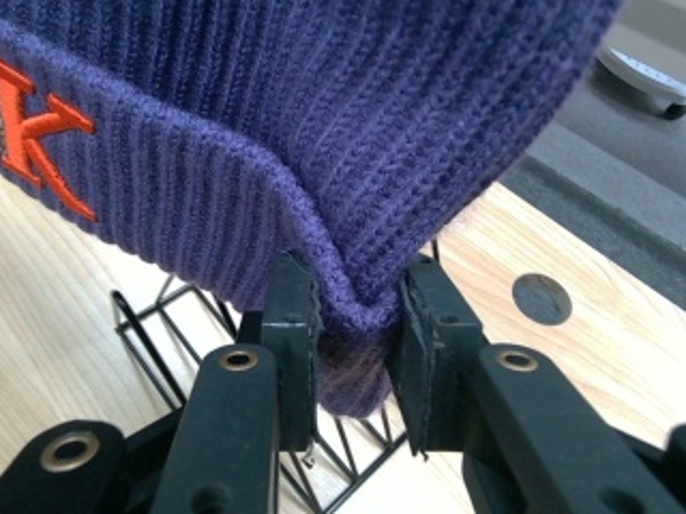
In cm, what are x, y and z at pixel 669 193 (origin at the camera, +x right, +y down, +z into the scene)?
(96.6, -18.8, 143.9)

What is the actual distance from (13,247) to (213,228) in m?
0.312

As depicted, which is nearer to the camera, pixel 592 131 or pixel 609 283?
pixel 609 283

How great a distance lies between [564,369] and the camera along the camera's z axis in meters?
0.363

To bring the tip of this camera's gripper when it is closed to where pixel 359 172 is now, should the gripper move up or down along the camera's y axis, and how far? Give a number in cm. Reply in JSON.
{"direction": "up", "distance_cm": 2.3}

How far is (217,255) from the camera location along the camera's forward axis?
15.2cm

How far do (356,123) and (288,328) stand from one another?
0.138ft

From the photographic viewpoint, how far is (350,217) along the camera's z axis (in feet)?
0.309

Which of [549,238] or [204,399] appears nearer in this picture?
[204,399]

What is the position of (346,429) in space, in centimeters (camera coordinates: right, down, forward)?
(0.2, 11.7, 31.6)

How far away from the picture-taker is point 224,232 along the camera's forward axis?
13.8cm

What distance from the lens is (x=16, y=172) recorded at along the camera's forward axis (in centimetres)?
16.0

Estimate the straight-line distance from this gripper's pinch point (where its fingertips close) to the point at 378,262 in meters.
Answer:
0.021

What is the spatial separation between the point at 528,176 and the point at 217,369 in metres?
1.487

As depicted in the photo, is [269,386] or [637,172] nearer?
[269,386]

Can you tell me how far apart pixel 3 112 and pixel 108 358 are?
0.219 m

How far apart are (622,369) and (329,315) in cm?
36.0

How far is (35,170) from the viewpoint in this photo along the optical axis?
156mm

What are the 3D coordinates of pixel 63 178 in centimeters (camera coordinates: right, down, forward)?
(-9.7, -2.7, 15.4)

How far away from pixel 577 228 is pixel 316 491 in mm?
1241

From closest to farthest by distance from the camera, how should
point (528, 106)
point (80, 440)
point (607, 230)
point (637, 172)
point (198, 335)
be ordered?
point (80, 440) → point (528, 106) → point (198, 335) → point (607, 230) → point (637, 172)

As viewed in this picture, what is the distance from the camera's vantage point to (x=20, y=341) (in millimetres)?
316

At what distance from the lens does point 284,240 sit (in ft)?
0.383

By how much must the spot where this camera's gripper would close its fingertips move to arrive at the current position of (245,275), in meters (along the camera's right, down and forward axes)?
(-0.033, -0.001, 0.038)

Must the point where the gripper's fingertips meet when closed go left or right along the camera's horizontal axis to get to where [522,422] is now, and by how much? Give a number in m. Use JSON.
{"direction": "right", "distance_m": 0.021}

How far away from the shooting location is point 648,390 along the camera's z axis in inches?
14.26

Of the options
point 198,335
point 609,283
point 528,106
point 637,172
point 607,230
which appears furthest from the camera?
point 637,172
